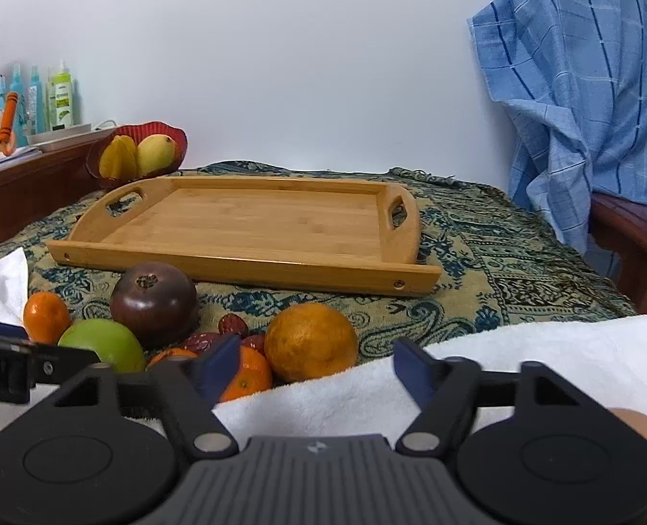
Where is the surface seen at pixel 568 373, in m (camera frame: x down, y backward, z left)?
(0.070, -0.178, -0.154)

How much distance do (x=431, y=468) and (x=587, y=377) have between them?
197 millimetres

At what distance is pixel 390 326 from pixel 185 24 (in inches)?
34.36

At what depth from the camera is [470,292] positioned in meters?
0.287

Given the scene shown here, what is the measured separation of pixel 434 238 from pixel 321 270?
0.169 m

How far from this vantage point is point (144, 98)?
2.575ft

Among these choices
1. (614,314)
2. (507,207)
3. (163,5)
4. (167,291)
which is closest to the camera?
(167,291)

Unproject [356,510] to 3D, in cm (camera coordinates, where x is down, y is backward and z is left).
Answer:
(3.5, -4.2, -0.5)

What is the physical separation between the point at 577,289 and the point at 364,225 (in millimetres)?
246

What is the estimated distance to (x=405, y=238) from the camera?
0.309m

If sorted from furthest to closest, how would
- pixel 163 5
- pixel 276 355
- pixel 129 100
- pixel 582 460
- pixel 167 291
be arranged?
pixel 129 100 → pixel 163 5 → pixel 167 291 → pixel 276 355 → pixel 582 460

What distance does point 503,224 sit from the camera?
45.7 centimetres

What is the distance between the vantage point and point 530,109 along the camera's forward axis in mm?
569

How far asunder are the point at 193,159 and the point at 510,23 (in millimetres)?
859

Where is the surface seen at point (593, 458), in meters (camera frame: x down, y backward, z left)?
(0.035, -0.042, -0.048)

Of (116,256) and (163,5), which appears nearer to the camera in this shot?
(116,256)

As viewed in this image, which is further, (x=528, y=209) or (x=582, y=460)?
(x=528, y=209)

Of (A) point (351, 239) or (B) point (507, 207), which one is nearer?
(A) point (351, 239)

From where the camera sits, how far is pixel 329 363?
0.611 feet

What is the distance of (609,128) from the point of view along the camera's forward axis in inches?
22.46

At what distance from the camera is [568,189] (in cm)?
53.0

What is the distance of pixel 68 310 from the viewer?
248 mm
